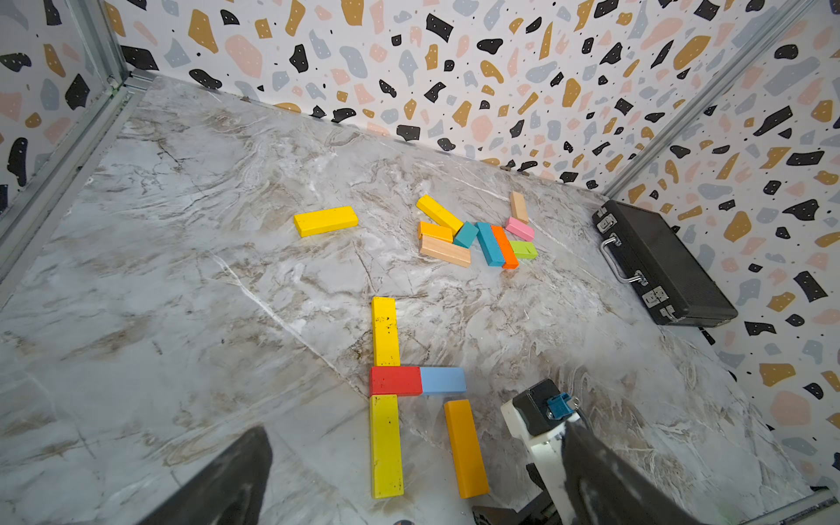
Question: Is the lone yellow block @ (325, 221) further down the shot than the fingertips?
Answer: No.

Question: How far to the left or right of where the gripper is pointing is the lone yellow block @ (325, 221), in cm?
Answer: Roughly 13.2 cm left for the lone yellow block @ (325, 221).

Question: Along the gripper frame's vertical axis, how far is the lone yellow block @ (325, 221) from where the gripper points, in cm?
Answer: For the arm to point straight at the lone yellow block @ (325, 221), its up/down shift in the end effector's frame is 4.5 cm down.

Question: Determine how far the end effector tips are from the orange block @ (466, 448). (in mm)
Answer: The gap is 273 mm.

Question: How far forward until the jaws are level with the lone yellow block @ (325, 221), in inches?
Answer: 14.1 in ahead.

